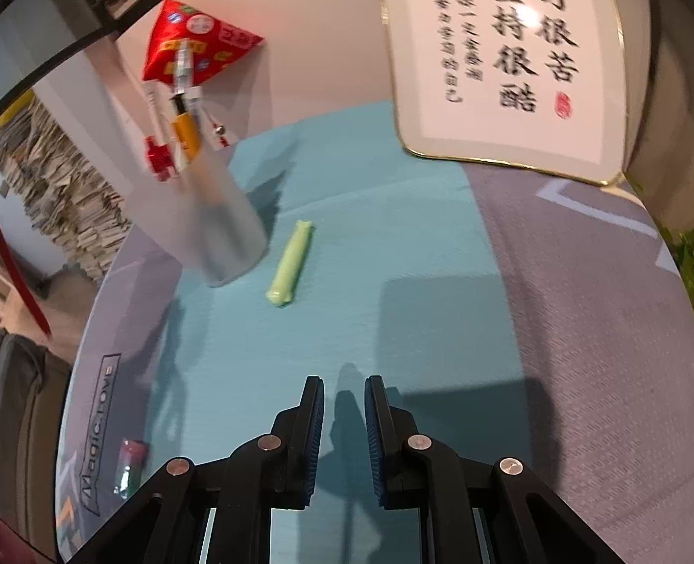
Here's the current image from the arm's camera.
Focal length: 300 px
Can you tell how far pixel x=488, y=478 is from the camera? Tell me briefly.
Pixel x=488, y=478 lies at roughly 61 millimeters from the camera.
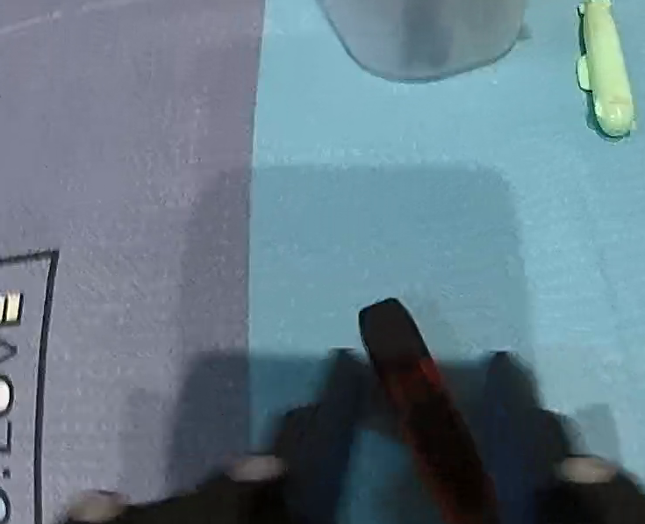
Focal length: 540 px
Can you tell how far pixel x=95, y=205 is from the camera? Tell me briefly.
Pixel x=95, y=205 lies at roughly 157 millimeters from the camera.
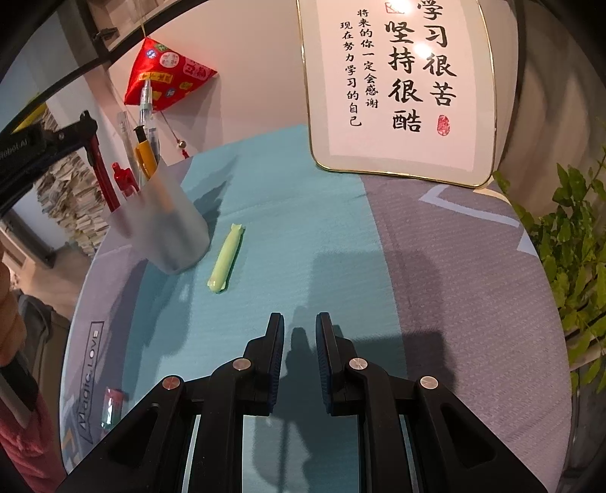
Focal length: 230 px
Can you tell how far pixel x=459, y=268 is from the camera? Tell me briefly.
Pixel x=459, y=268 lies at roughly 146 millimeters from the camera.
